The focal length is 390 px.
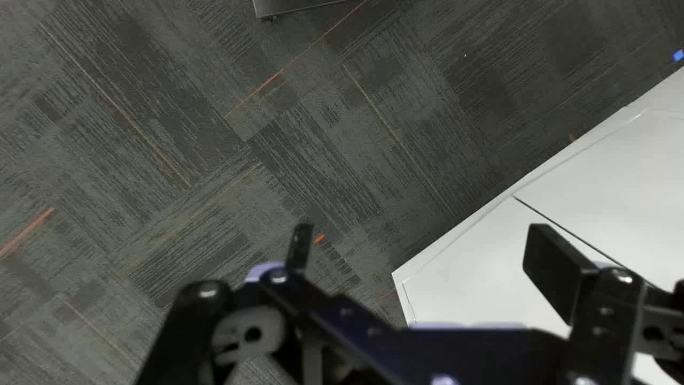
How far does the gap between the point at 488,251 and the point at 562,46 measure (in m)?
0.69

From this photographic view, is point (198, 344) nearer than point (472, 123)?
Yes

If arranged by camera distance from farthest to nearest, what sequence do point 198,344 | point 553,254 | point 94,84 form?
point 94,84
point 553,254
point 198,344

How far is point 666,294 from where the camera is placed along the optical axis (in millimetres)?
115

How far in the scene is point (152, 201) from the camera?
1253 mm

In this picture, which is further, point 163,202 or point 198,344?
point 163,202

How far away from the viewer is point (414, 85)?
1.21 metres

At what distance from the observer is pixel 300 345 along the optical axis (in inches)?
4.03

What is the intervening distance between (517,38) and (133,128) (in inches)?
47.12

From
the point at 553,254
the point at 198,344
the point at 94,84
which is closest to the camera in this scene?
the point at 198,344

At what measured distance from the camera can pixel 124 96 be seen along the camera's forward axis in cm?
116.5

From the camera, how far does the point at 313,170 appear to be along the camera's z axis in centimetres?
125.9

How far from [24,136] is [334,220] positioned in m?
0.97

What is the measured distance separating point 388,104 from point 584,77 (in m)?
0.62

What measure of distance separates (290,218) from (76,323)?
2.714 ft

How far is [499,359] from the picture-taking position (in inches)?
3.37

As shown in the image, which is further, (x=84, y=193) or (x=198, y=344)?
(x=84, y=193)

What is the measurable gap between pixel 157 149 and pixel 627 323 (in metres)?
1.30

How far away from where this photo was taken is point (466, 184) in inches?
51.12

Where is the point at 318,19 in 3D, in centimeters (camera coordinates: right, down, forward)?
(-7.7, -51.4, 115.3)

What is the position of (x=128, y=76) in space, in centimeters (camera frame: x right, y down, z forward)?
(-63.2, -34.6, 115.1)

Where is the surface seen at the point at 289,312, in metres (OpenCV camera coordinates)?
(-0.014, 0.030, 0.100)

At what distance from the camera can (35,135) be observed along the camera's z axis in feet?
3.85
